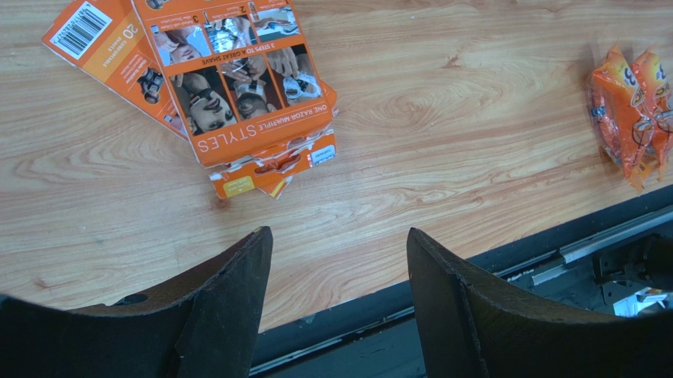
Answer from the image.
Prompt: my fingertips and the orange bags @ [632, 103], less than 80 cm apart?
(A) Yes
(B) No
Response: A

